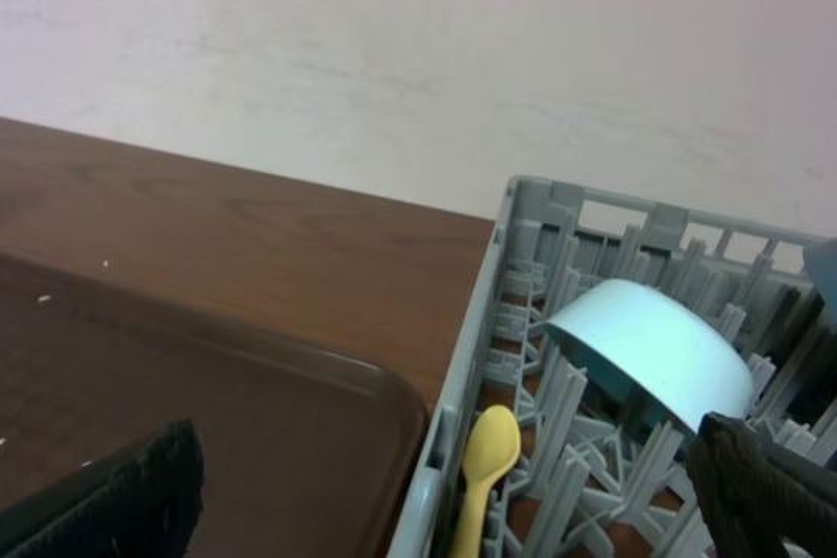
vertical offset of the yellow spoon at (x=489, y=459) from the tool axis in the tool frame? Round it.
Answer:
0.13 m down
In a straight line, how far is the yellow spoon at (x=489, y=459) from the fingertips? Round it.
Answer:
0.19 m
